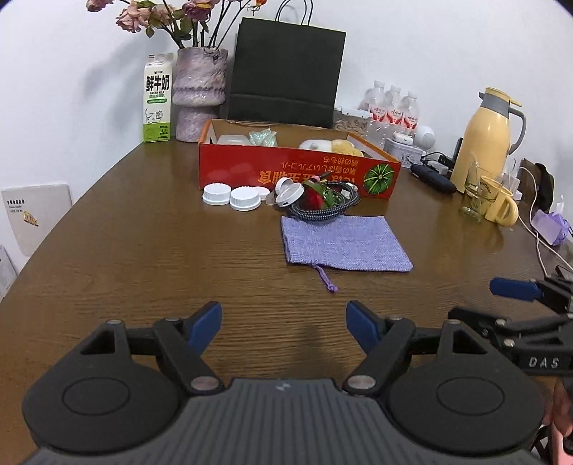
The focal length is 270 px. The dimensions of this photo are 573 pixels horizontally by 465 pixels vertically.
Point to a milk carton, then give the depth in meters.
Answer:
(158,98), 0.530 meters

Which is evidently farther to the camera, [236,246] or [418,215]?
[418,215]

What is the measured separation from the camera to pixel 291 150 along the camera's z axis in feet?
1.189

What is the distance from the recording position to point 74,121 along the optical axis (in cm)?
57.7

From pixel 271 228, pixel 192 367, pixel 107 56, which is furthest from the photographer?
pixel 107 56

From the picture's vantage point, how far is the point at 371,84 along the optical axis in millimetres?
663

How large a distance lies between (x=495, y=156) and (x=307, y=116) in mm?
499

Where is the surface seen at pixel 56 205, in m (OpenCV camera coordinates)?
(-0.829, -0.125, 0.701)

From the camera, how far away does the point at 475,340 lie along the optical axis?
7.1 cm

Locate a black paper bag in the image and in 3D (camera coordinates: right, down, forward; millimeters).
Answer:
(287, 72), at (6, -390, 534)

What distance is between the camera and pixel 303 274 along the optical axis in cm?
25.6

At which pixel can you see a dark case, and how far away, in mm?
(433, 179), 561 mm

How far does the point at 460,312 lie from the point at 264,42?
2.064ft

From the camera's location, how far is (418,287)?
0.851 feet

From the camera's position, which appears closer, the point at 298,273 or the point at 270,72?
the point at 298,273

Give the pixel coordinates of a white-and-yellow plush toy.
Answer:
(331, 145)

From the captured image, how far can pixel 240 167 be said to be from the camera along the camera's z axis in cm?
36.5

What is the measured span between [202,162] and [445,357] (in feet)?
1.175

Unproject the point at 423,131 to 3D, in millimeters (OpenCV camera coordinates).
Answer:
(435, -338, 705)

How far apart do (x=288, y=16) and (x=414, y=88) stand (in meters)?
0.442

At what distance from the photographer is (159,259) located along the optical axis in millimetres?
243

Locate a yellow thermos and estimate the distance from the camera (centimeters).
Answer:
(484, 140), 49.6 centimeters

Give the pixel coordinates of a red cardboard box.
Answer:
[297, 175]
